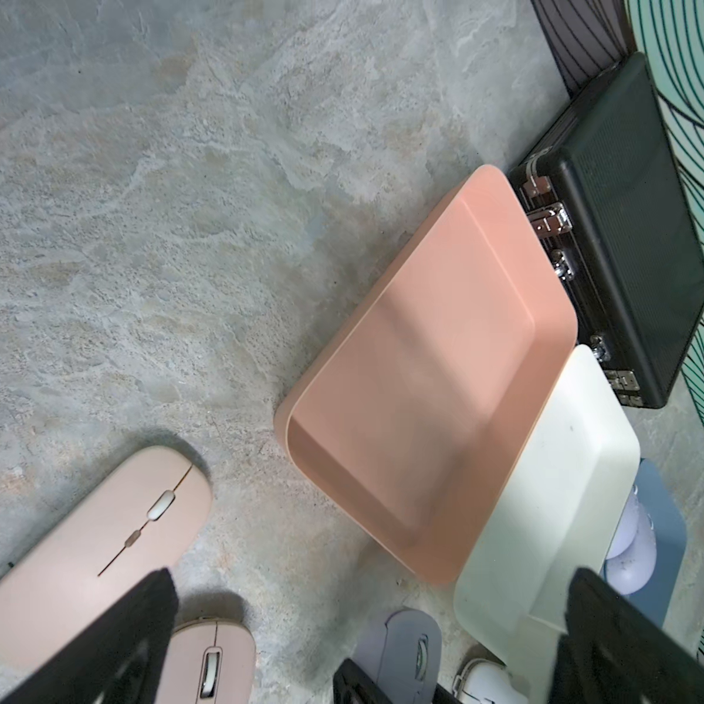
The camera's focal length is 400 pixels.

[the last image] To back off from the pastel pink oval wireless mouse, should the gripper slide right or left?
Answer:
right
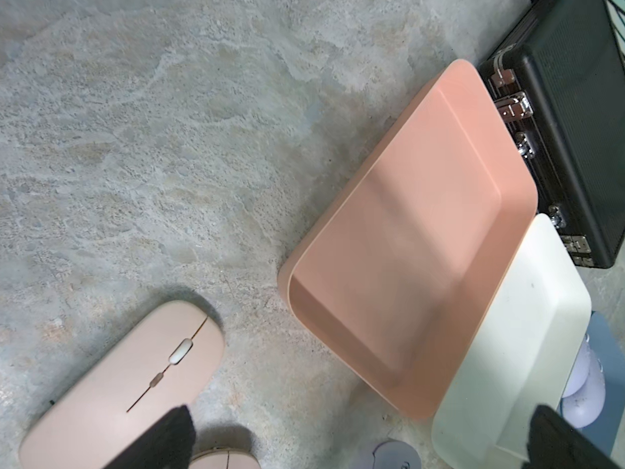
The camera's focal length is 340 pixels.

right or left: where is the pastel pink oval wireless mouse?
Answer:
left
